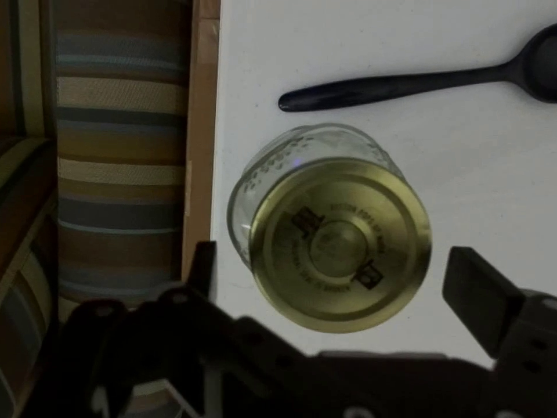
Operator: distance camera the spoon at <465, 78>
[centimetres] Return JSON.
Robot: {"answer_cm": 30.5}
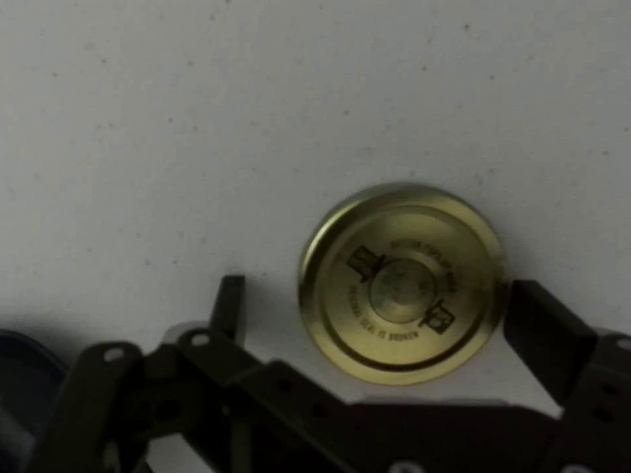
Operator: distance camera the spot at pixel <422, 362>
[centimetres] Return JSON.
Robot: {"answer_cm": 15.6}
